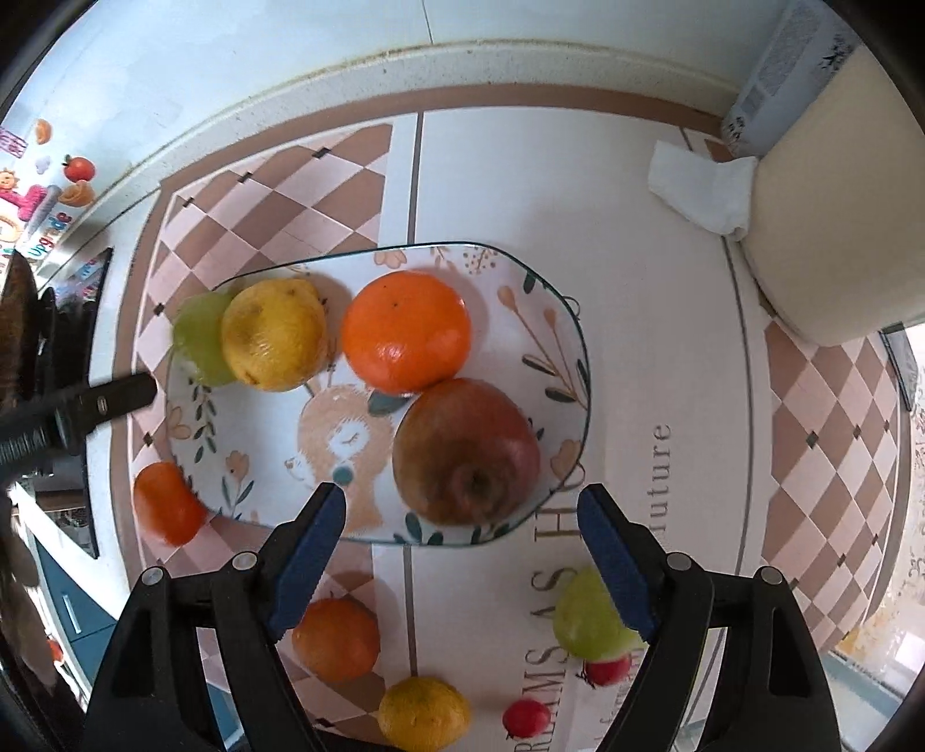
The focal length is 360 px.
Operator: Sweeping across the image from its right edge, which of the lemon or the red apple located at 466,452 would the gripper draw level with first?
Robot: the red apple
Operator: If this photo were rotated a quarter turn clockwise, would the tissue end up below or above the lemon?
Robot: below
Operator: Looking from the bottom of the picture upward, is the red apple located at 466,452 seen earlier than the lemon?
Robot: yes
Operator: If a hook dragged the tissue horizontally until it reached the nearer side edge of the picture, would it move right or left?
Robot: right
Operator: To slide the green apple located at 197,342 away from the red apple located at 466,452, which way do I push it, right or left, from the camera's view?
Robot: left
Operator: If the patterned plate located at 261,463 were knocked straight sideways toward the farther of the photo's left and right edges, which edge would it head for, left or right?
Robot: right
